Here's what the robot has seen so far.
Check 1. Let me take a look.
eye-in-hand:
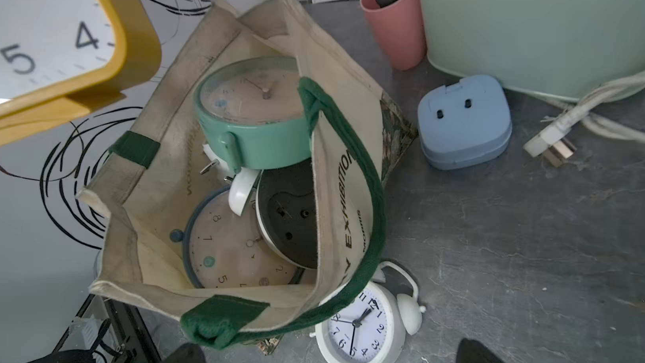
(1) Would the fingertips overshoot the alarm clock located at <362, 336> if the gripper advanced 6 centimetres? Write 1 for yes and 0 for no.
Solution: 0
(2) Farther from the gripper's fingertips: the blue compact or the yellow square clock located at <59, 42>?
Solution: The blue compact
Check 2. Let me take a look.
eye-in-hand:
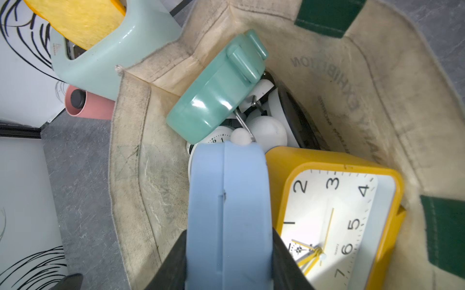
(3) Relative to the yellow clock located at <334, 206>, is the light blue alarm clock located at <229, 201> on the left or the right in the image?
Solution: Left
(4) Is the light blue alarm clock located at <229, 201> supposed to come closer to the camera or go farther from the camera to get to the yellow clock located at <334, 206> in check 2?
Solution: Farther
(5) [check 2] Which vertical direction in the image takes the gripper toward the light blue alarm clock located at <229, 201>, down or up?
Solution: Up
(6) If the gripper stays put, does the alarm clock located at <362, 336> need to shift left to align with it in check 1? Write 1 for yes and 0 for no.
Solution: 1
